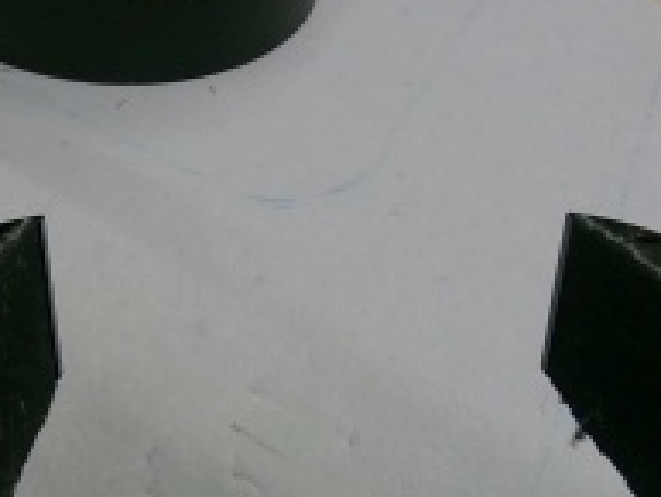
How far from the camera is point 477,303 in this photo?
0.200 m

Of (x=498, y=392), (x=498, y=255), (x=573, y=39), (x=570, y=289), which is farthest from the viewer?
(x=573, y=39)

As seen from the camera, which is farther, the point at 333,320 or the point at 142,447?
the point at 333,320

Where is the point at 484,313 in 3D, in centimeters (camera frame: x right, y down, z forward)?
(3.9, 1.7, 19.8)

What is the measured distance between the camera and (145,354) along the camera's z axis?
0.549 ft

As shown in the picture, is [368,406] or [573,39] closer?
[368,406]

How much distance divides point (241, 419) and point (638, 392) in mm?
89

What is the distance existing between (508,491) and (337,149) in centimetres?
11.1

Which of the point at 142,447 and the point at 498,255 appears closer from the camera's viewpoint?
the point at 142,447

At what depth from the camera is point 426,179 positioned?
8.94 inches

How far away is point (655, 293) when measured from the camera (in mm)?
94

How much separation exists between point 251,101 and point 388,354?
3.81 inches

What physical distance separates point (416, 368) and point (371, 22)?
0.146 m

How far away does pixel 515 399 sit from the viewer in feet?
0.597

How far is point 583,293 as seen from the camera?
4.31 inches

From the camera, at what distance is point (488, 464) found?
168mm

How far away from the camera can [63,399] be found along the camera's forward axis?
0.510 ft

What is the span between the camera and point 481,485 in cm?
16.4

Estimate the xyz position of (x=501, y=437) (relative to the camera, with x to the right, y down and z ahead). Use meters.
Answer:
(0.039, 0.043, 0.174)

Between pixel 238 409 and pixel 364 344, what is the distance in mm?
37

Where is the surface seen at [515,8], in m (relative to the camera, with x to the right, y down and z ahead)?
(0.070, -0.091, 0.303)

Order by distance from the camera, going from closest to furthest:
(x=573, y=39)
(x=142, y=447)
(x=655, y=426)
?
1. (x=655, y=426)
2. (x=142, y=447)
3. (x=573, y=39)

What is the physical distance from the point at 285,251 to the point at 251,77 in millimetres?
74
